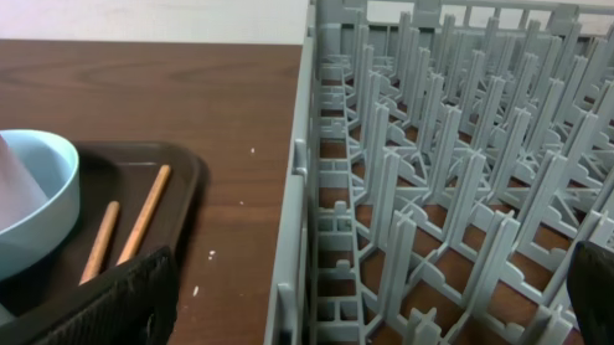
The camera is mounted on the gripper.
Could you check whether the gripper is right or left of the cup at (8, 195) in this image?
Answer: Right.
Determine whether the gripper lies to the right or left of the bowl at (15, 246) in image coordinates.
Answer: Right.
